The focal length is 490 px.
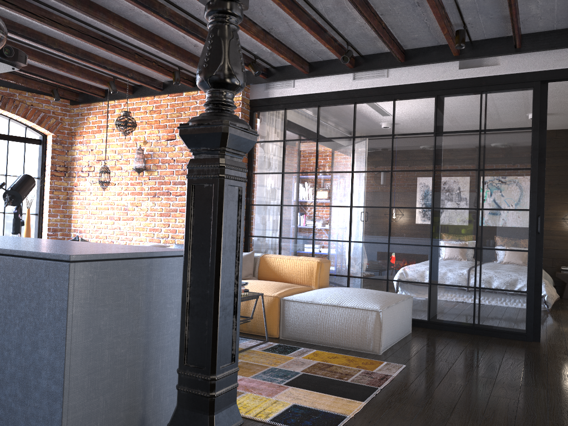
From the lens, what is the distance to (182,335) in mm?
1590

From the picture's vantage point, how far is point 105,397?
1570mm

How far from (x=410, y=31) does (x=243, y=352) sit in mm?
3100

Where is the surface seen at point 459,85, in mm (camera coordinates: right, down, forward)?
(1708, -1270, 4786)

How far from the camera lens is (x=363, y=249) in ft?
17.1

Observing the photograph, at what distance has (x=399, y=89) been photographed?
506 cm

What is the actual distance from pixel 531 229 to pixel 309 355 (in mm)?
2397

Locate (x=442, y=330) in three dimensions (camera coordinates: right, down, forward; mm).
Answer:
(1541, 1110, 4785)

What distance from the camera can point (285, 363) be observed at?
11.1ft

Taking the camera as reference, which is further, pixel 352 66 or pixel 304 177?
pixel 304 177

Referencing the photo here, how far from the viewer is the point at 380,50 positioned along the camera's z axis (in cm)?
488

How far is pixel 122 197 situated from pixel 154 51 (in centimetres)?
222

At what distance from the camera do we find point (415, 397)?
2.81 meters

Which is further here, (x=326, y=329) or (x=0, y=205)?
(x=0, y=205)

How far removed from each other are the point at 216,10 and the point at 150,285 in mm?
955

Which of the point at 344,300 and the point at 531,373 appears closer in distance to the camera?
the point at 531,373

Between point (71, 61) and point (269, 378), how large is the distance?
4.38 metres

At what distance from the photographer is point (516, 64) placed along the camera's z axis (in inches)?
179

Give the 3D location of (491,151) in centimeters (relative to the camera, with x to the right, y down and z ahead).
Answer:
(196, -62, 465)

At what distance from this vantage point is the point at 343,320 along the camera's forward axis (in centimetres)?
387

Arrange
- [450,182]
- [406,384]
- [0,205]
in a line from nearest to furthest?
[406,384], [450,182], [0,205]

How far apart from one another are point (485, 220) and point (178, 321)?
11.9 ft

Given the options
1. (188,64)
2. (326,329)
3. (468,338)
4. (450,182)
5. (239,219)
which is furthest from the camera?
(188,64)
